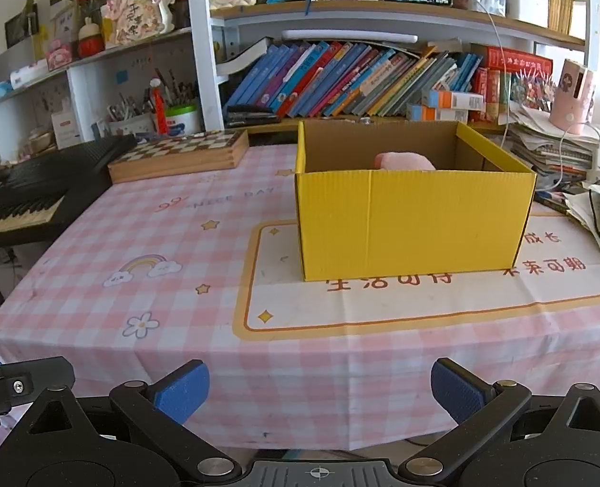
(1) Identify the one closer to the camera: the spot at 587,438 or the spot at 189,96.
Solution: The spot at 587,438 is in front.
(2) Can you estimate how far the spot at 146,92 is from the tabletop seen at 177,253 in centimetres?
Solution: About 76.8 cm apart.
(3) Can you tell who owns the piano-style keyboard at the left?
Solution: No, I can't tell who owns the keyboard from this photo.
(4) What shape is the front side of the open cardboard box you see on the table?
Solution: Roughly rectangular
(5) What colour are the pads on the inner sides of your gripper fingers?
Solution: The pads on my gripper fingers are blue.
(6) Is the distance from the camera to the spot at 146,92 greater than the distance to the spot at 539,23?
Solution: yes
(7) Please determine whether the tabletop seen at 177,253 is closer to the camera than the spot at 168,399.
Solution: no
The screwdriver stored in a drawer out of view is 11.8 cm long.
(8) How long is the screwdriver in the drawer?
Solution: The screwdriver in the drawer is 11.8 cm long.
